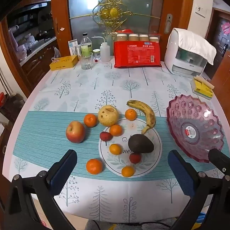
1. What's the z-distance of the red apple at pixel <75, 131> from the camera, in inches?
11.9 in from the camera.
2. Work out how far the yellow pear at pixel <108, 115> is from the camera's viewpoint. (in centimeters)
32.3 cm, roughly.
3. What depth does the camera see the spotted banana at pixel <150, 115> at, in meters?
It's about 0.362 m away.
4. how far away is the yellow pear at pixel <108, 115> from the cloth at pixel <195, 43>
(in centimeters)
59.2 cm or so.
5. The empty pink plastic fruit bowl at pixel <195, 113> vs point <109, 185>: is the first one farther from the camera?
yes
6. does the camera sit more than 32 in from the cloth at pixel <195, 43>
no
